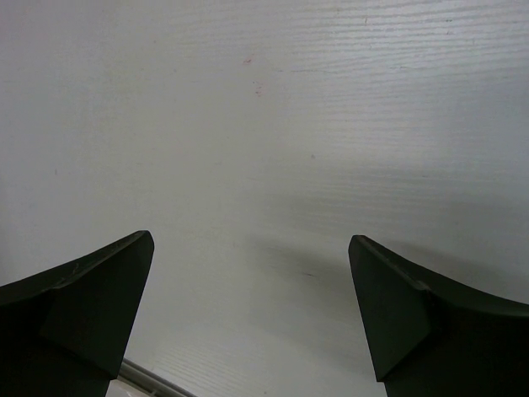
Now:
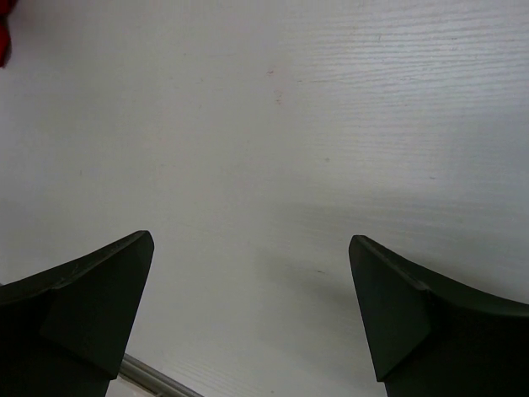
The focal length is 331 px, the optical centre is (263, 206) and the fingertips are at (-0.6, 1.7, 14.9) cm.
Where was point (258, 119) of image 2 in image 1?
[237, 112]
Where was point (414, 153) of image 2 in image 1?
[405, 147]
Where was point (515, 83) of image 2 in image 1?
[518, 71]
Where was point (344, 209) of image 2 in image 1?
[333, 200]
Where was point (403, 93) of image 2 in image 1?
[393, 83]
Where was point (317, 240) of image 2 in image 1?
[307, 230]
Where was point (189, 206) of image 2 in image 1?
[170, 205]
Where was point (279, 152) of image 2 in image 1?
[260, 146]
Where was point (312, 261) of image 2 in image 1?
[303, 251]
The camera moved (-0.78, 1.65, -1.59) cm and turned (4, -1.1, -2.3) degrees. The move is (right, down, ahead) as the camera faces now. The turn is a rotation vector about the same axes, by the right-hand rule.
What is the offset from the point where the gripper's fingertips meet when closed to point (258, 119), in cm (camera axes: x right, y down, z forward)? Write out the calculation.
Same point in image 1: (237, 112)
Lens distortion: small
Without the rotation = (237, 112) rotated by (-4, 1.1, 2.3) degrees = (247, 136)
Shift in y = 136 - 119 = 17 px
Pixels from centre = 136 - 206 = -70 px
Depth = (focal length × move down - pixels from centre × move ahead) / shift = (331 × 1.65 - (-70) × (-1.59)) / 17 = (546.15 - 111.3) / 17 = 434.85 / 17 = 25.6 cm
Right of the camera = (x - centre x) × depth / focal length = (258 - 263) × 25.6 / 331 = -0.4 cm
Down from the camera = (y - centre y) × depth / focal length = (119 - 206) × 25.6 / 331 = -6.7 cm
Offset = (right, down, depth) - fingertips = (-0.4, -6.7, 25.6) - (-0.6, 1.7, 14.9) = (0.2, -8.4, 10.7) cm
Between the fingers? no
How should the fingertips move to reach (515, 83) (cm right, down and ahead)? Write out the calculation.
Same point in image 1: (518, 71)
Lens distortion: small
Without the rotation = (518, 71) rotated by (-4, 1.1, 2.3) degrees = (527, 106)
Shift in y = 106 - 83 = 23 px
Pixels from centre = 106 - 206 = -100 px
Depth = (focal length × move down - pixels from centre × move ahead) / shift = (331 × 1.65 - (-100) × (-1.59)) / 23 = (546.15 - 159) / 23 = 387.15 / 23 = 16.8 cm
Right of the camera ≈ 13.0 cm
Down from the camera ≈ -6.3 cm
Offset = (right, down, depth) - fingertips = (13.0, -6.3, 16.8) - (-0.6, 1.7, 14.9) = (13.6, -8.0, 1.9) cm
Between the fingers? no
